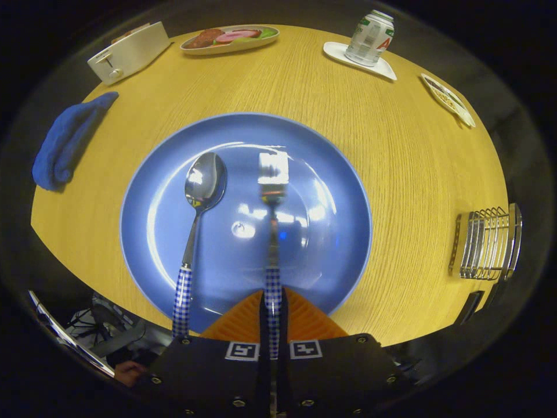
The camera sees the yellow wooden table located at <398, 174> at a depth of 16.7 centimeters.
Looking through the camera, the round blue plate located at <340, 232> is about 14.3 centimeters away.
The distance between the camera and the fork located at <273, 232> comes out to 14.6 centimeters.
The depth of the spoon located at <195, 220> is 14.2 centimeters.
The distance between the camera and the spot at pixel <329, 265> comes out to 13.7 centimeters.
